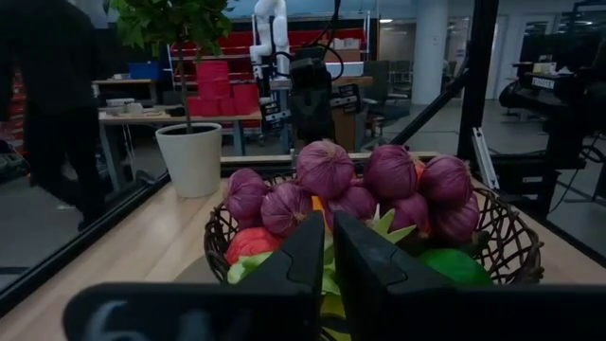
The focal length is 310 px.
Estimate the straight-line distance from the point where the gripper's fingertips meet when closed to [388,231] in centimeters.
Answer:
16.6

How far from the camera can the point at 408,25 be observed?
4961 millimetres

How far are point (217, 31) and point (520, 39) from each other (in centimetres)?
552.9

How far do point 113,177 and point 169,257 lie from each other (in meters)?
2.783

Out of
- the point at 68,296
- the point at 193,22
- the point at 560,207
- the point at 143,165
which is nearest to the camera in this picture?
the point at 68,296

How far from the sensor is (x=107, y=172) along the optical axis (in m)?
2.758

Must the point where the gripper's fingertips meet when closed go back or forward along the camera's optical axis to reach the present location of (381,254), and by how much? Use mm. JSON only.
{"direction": "back", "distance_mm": 37}

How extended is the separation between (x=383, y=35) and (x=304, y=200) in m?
5.417

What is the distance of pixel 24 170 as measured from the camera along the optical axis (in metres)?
3.274

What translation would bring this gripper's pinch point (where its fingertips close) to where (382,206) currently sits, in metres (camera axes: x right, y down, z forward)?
(0.059, 0.011, 0.167)

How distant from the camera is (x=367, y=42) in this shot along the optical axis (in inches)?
176.80

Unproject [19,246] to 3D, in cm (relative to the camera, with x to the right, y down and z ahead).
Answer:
(-192.0, 49.4, 204.0)

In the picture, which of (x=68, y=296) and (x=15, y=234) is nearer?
(x=68, y=296)

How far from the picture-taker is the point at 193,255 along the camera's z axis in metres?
0.447

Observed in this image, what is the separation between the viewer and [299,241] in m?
0.080

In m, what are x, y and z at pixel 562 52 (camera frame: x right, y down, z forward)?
(3.475, -1.626, 4.086)

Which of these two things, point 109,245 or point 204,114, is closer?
point 109,245

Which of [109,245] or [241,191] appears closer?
[241,191]

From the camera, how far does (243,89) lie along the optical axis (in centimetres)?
223.5

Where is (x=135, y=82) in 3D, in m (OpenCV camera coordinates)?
(-1.910, -1.020, 3.434)

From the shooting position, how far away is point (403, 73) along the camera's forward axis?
5173 mm

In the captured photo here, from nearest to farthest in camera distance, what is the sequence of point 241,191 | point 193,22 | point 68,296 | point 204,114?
point 241,191 → point 68,296 → point 193,22 → point 204,114

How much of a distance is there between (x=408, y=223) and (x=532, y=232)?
0.117m

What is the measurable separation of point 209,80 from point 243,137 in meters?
0.707

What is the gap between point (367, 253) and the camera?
0.241ft

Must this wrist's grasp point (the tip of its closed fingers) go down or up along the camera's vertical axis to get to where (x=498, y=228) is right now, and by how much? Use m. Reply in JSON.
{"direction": "down", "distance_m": 0.039}

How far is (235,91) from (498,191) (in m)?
1.912
